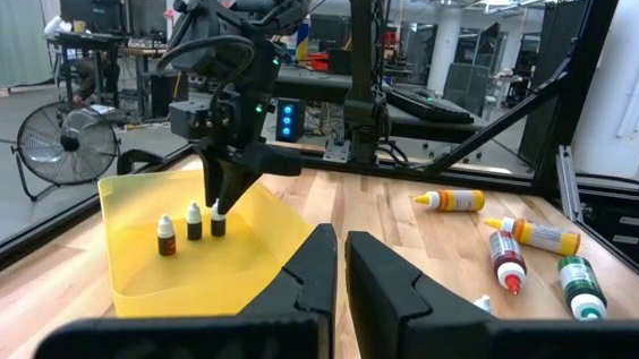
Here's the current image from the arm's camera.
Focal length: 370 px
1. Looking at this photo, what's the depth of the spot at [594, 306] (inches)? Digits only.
15.4
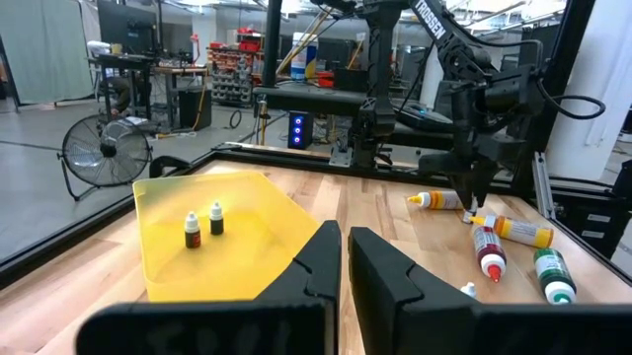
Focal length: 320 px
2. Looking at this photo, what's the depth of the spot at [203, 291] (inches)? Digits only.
11.4
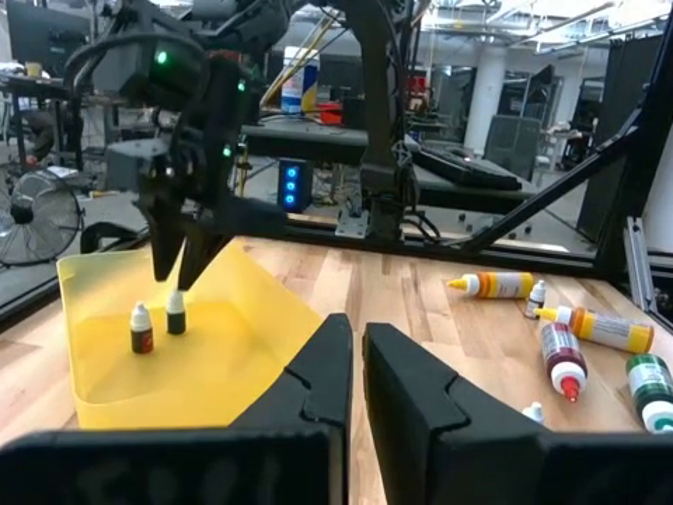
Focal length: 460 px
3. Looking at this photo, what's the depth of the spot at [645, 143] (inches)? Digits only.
27.1
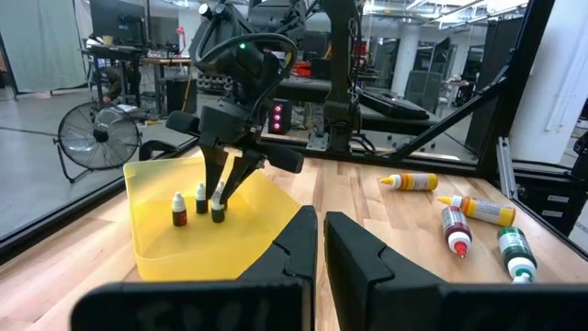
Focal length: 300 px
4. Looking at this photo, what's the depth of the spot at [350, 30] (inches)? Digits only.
24.4
